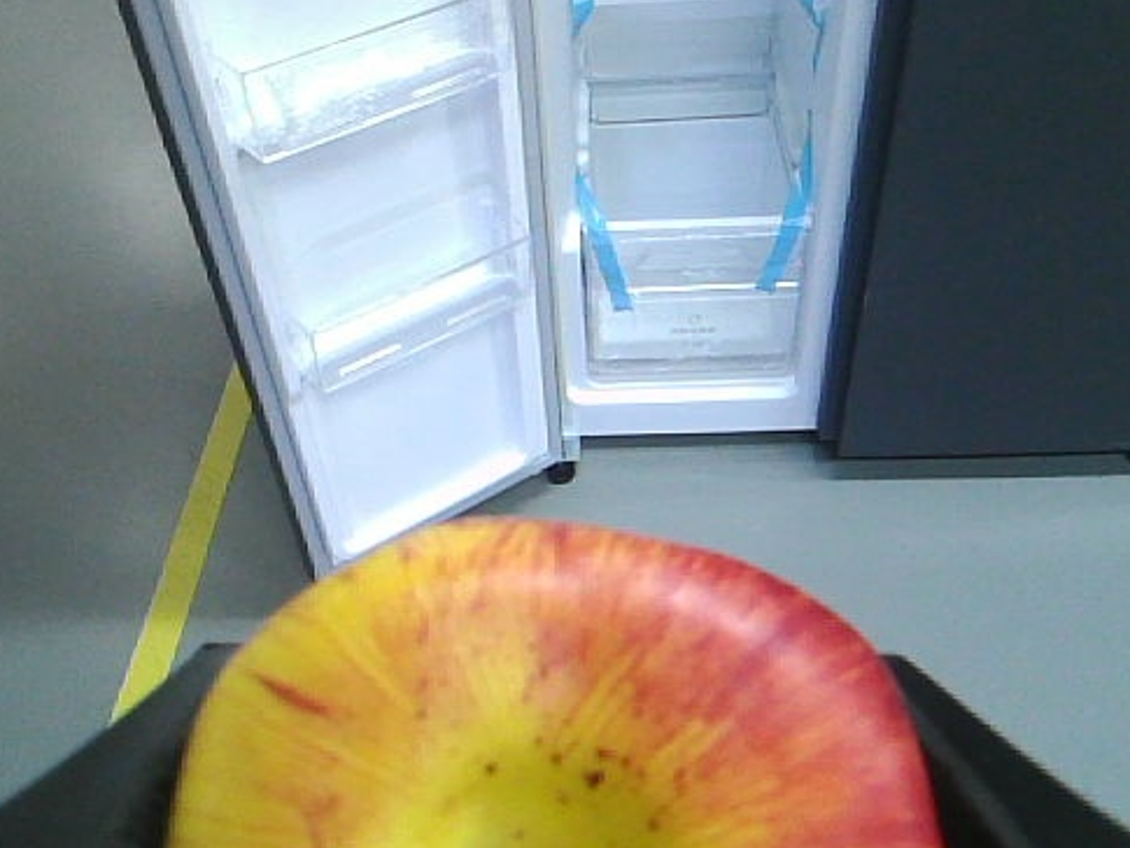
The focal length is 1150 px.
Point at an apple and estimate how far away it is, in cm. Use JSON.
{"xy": [539, 779], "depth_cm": 9.0}
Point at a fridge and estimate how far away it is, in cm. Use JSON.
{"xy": [518, 173], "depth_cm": 125.0}
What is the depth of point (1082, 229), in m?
1.329
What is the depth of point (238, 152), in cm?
104.1
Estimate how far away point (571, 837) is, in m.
0.090
